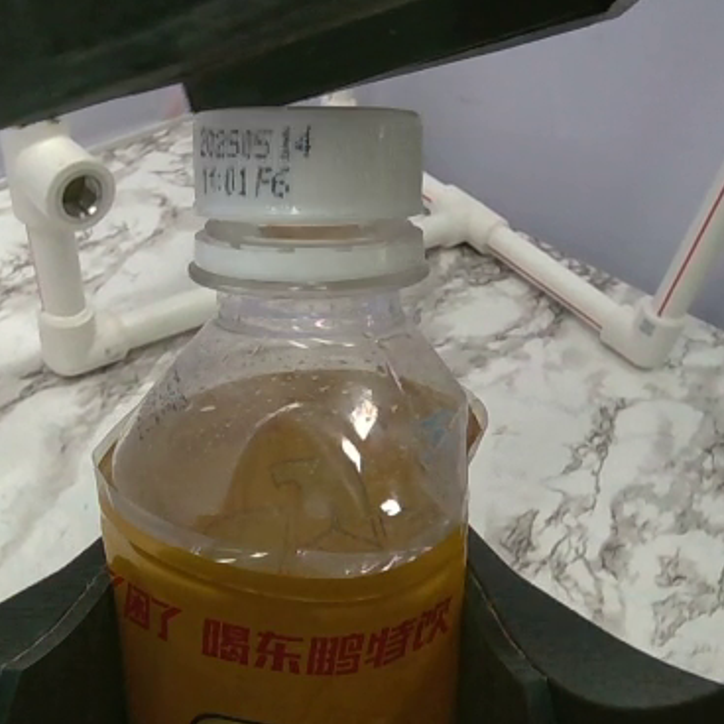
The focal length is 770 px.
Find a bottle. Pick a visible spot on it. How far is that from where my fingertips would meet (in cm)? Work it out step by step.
Where the fingertips would meet: at (298, 528), depth ≈ 14.9 cm
Bottle: at (290, 601), depth ≈ 8.9 cm
Forward = object depth - fingertip depth = 8.9 - 14.9 = -6.0 cm
Right of the fingertips ≈ 0.2 cm
Down from the fingertips ≈ 0.1 cm
Total distance = √(forward² + right² + down²) = √((-6.0)² + 0.2² + 0.1²) = 6.0 cm
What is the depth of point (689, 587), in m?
0.45
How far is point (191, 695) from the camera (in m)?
0.10
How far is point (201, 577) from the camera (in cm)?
9.1
